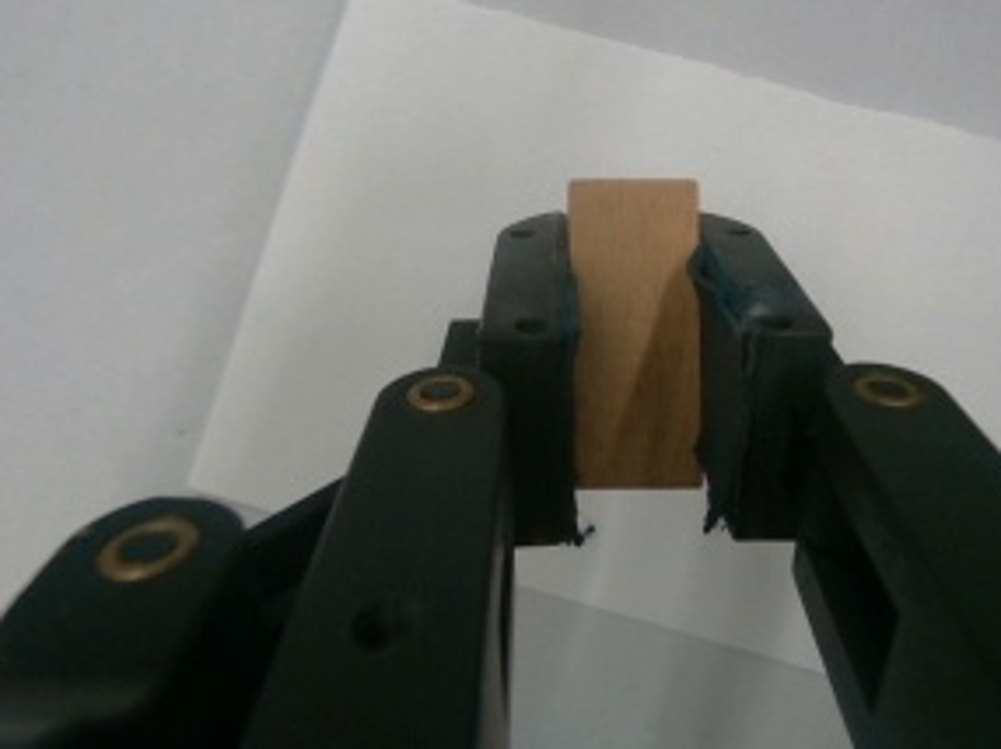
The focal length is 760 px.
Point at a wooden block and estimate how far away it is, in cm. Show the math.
Location: (631, 215)
Opposite edges: (633, 183), (633, 484)
Size in the image = 484 - 183 = 301 px
Real size ≈ 3.9 cm
Distance from the camera = focal length * real size / size in the image = 760 * 3.9 / 301 = 9.8 cm
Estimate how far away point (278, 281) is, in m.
0.145
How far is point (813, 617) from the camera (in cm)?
7.9
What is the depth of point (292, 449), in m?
0.140
